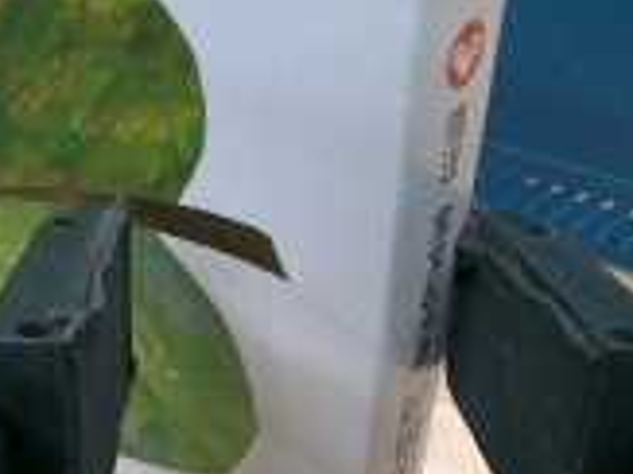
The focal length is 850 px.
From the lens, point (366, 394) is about 94 mm away.
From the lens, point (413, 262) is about 87 mm away.
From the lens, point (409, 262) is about 87 mm away.
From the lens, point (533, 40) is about 199 mm away.
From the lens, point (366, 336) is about 91 mm away.
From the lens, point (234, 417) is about 110 mm away.
